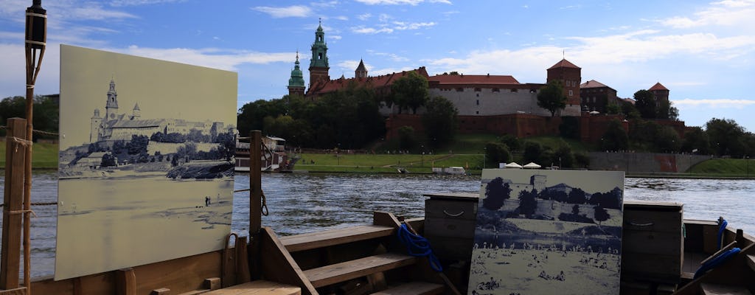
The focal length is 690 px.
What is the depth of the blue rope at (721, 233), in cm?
757.2
